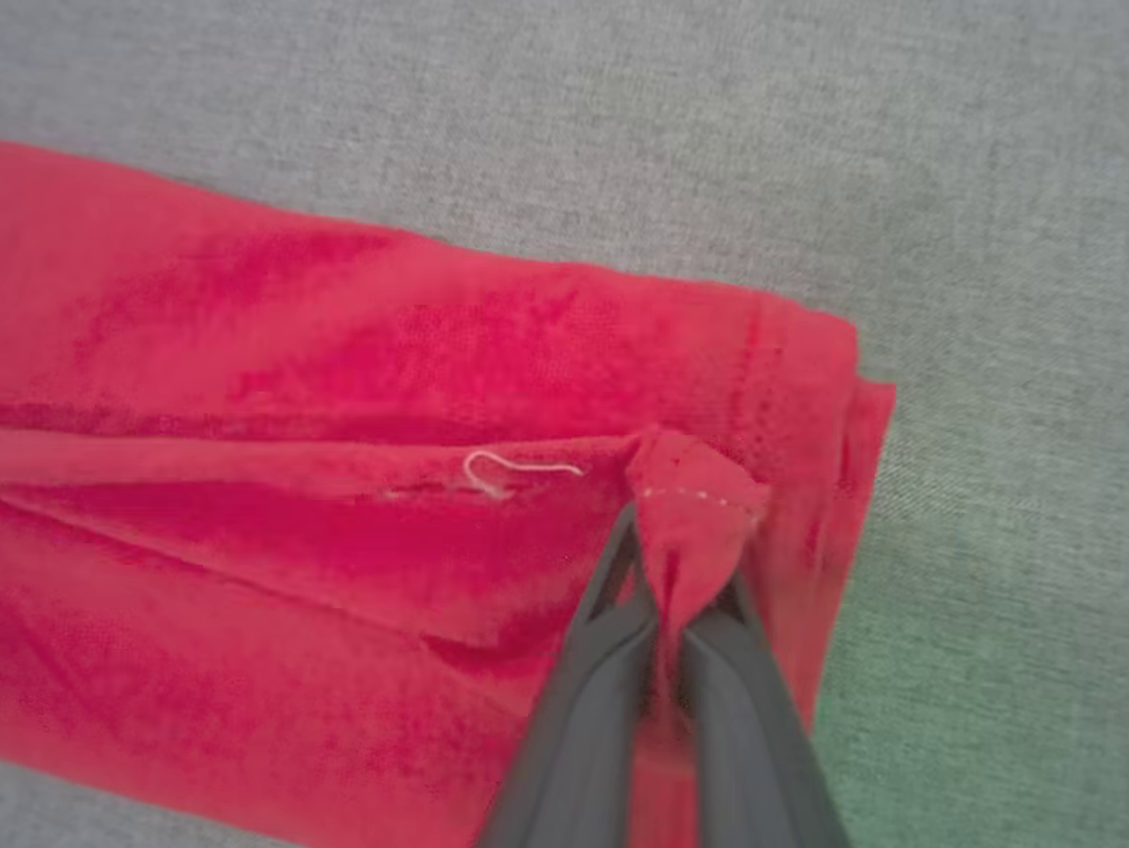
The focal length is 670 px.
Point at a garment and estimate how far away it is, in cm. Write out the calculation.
Pixel: (228, 447)
Edge pixels: (230, 822), (350, 222)
Size in pixels = sqrt((350 - 230)^2 + (822 - 222)^2) = 612 px
Actual size: about 12.2 cm
Depth = focal length * actual size / size in pixels = 670 * 12.2 / 612 = 13.4 cm
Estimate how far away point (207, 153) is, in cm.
15.8
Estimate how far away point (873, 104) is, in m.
0.146
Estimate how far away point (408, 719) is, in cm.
12.5
